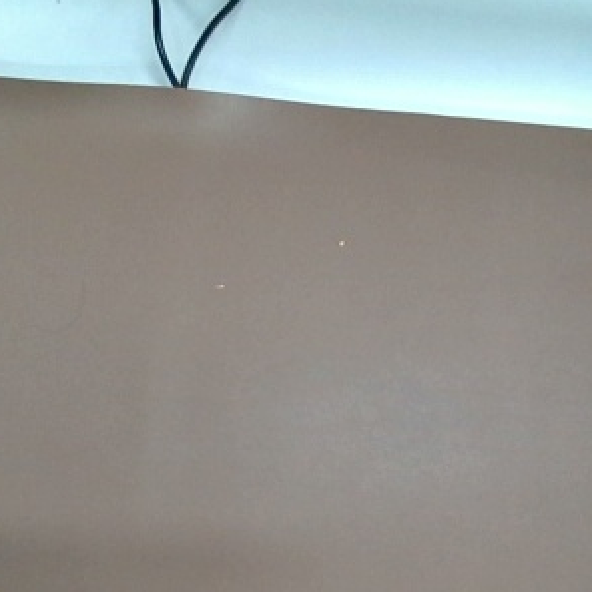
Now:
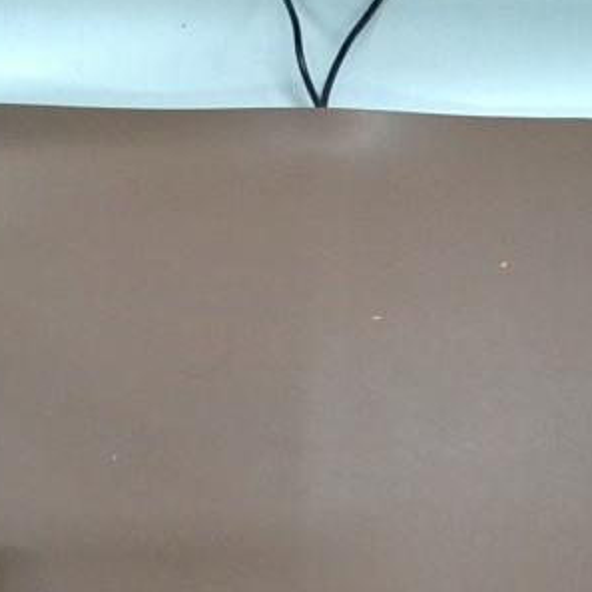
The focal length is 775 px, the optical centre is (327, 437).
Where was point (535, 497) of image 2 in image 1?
[358, 460]
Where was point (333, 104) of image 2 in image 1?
[193, 85]
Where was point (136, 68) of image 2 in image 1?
[9, 39]
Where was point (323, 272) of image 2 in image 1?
[174, 241]
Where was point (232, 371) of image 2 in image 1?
[82, 329]
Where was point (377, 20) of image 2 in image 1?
[241, 9]
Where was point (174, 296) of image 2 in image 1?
[32, 255]
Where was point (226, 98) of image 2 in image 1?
[93, 73]
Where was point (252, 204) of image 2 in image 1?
[111, 173]
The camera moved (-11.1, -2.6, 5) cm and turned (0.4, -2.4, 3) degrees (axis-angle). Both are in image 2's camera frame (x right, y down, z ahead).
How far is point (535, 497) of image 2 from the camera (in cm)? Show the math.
Match in image 1: (358, 460)
Lens distortion: small
With the camera's turn undone = (358, 460) rotated by (-0.4, 2.4, -3) degrees = (392, 463)
Disparity in x = 392 - 535 = -143 px
Pixels from centre = 392 - 327 = 65 px
Depth = (focal length * move right - pixels from centre * move ahead) / disparity = (775 * (-11.1) - 65 * 5) / (-143) = (-8602.5 - 325) / (-143) = -8927.5 / (-143) = 62.4 cm
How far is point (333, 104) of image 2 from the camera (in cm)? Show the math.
Match in image 1: (193, 85)
Lens distortion: small
With the camera's turn undone = (193, 85) rotated by (-0.4, 2.4, -3) degrees = (209, 100)
Disparity in x = 209 - 333 = -124 px
Pixels from centre = 209 - 327 = -118 px
Depth = (focal length * move right - pixels from centre * move ahead) / disparity = (775 * (-11.1) - (-118) * 5) / (-124) = (-8602.5 - (-590)) / (-124) = -8012.5 / (-124) = 64.6 cm
